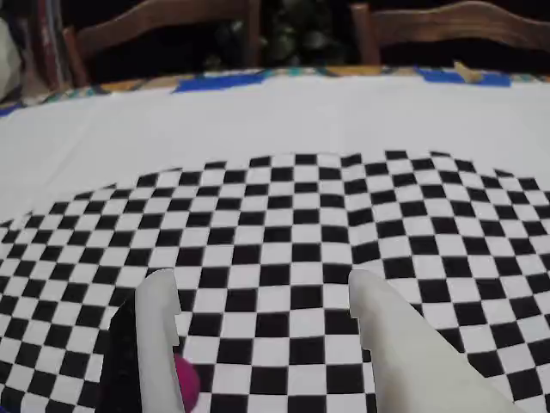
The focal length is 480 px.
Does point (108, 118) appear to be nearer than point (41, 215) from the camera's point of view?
No

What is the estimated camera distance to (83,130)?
1.612ft

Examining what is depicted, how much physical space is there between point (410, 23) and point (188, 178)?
438 millimetres

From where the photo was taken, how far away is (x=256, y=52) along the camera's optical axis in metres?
0.81

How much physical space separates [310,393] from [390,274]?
99 mm

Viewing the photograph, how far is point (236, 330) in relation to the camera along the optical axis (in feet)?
0.86

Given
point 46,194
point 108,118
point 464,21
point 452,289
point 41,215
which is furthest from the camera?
point 464,21

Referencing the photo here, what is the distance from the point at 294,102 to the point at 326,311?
0.30 m

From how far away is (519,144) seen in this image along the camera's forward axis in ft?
1.40

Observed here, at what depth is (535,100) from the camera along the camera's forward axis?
52.1cm

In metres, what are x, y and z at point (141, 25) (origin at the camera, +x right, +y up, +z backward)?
(-0.293, 0.311, -0.722)

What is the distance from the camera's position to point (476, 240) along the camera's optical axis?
31.6 cm

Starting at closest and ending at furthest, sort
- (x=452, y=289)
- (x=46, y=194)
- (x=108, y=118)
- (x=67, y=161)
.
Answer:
1. (x=452, y=289)
2. (x=46, y=194)
3. (x=67, y=161)
4. (x=108, y=118)

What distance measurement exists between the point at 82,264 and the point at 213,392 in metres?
0.15

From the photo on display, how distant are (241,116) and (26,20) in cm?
107.3

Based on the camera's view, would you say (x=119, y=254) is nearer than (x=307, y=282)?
No

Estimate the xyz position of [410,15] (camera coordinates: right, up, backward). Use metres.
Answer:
(0.152, 0.281, -0.644)

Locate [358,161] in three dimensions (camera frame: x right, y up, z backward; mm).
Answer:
(43, 37, -410)

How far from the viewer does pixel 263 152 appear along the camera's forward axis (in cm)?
42.6

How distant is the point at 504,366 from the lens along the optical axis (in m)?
0.23

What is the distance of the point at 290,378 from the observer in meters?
0.23

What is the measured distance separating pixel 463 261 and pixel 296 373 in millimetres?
137
